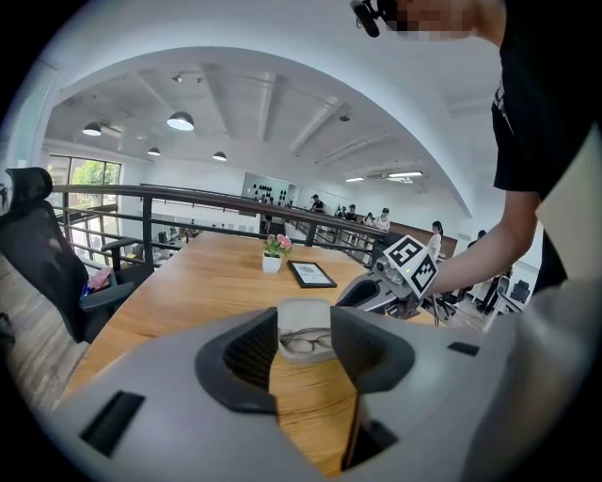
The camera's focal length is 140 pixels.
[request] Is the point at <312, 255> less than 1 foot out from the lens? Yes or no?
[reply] No
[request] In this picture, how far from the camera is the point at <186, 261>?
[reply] Approximately 1.4 feet
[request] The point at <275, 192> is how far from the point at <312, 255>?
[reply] Approximately 16.7 feet
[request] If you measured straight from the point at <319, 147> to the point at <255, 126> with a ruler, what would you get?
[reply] Approximately 8.0 feet
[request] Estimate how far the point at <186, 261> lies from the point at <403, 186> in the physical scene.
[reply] Approximately 21.3 feet
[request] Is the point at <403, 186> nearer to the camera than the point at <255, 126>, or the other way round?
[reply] The point at <255, 126>
